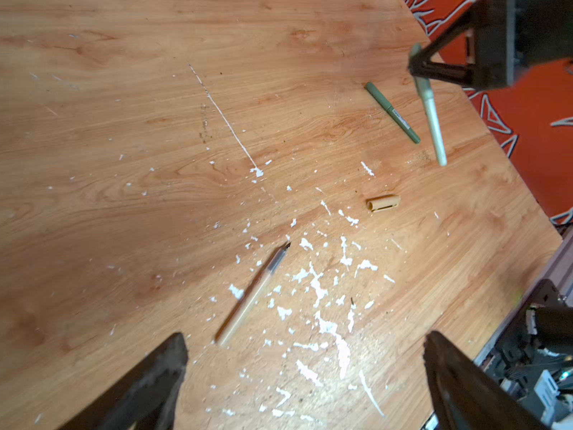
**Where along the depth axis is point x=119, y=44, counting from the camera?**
32.0 cm

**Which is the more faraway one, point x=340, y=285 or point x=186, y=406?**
Point x=340, y=285

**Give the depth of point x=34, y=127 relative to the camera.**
26.6 cm

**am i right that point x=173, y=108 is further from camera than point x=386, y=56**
No

